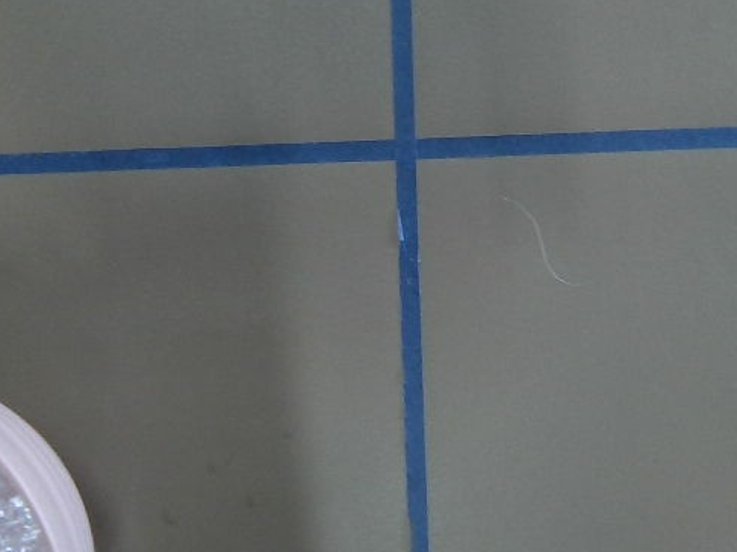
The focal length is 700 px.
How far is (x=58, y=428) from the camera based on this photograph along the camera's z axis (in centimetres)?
34.8

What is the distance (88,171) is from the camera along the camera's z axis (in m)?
0.35

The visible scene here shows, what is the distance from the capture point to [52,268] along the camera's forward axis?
34.7 cm

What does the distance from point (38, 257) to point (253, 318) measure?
0.361ft

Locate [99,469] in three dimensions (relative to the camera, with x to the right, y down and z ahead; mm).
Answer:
(-134, 97, 348)

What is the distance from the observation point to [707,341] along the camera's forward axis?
34.1cm

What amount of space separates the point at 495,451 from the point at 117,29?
27.7 centimetres

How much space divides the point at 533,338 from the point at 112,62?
245 mm

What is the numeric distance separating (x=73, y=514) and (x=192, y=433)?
0.245 ft

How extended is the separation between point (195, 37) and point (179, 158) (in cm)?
5.9

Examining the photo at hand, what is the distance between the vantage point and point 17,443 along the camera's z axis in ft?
0.90

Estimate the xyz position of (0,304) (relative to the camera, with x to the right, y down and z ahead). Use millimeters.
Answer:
(-182, 14, 348)

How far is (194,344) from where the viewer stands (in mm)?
347

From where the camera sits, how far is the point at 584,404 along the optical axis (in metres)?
0.34

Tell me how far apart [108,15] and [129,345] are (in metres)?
0.16

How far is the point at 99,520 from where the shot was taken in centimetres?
34.9

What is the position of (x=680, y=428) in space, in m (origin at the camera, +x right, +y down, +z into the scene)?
(0.154, 0.075, 0.342)

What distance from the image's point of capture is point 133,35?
0.34 metres
